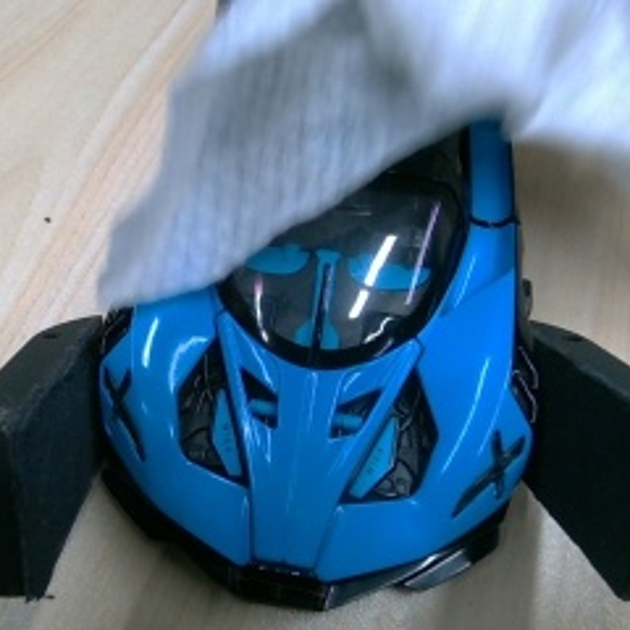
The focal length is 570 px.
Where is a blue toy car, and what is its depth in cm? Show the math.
Location: (316, 387)
Endpoints: (271, 244), (445, 576)
Apparent size = √((445 − 271)² + (576 − 244)²) = 375 px
Actual size ≈ 5.4 cm
Depth = focal length × actual size / apparent size = 570 × 5.4 / 375 = 8.2 cm
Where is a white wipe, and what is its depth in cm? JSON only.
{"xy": [326, 85], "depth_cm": 8.3}
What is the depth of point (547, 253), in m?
0.123
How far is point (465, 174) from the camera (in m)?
0.089
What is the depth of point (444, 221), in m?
0.087
